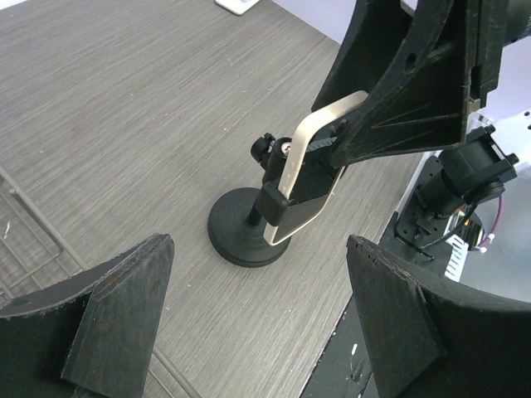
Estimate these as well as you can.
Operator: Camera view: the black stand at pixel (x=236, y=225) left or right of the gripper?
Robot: left
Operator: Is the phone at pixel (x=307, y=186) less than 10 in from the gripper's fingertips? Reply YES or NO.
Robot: YES
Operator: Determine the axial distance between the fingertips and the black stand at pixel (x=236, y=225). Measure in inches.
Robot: 6.2 in
